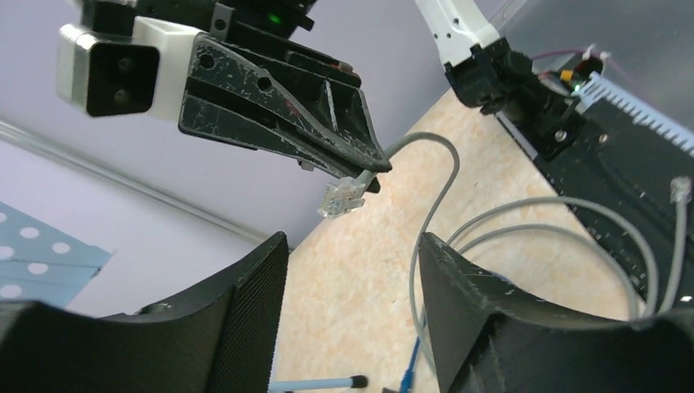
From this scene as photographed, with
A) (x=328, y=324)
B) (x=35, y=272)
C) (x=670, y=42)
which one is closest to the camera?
(x=670, y=42)

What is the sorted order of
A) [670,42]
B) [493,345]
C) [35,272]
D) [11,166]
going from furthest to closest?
[11,166] → [35,272] → [670,42] → [493,345]

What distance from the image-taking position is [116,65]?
0.611ft

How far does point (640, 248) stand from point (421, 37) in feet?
1.894

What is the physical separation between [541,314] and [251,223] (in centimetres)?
104.8

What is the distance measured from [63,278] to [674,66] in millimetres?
805

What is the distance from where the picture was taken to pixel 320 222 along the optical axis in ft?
3.405

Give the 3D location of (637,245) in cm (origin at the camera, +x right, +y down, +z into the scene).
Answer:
(28.7, 4.9, 34.3)

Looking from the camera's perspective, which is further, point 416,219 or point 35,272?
point 416,219

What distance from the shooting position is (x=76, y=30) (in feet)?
0.578

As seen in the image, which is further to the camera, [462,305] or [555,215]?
[555,215]

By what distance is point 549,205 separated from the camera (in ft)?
1.453

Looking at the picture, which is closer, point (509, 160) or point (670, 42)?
point (670, 42)

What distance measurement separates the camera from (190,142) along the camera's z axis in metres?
0.879

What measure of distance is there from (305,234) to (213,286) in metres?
1.019

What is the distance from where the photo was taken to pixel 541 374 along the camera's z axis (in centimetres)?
5.6

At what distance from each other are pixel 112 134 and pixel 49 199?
0.214m

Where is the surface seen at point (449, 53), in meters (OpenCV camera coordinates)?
(0.133, -0.187, 0.460)

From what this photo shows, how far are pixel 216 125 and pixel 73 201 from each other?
891 mm

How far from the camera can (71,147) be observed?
2.863ft

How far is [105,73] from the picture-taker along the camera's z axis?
184 millimetres

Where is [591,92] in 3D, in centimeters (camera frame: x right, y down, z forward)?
(32.4, -13.8, 46.3)

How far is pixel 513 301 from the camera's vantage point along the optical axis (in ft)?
0.254
